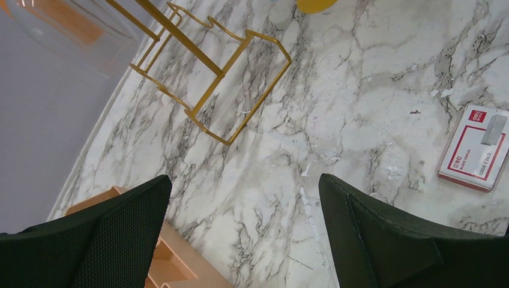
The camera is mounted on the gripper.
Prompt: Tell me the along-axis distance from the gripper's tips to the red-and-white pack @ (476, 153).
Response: About 51 millimeters.

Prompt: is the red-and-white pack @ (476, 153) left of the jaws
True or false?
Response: False.

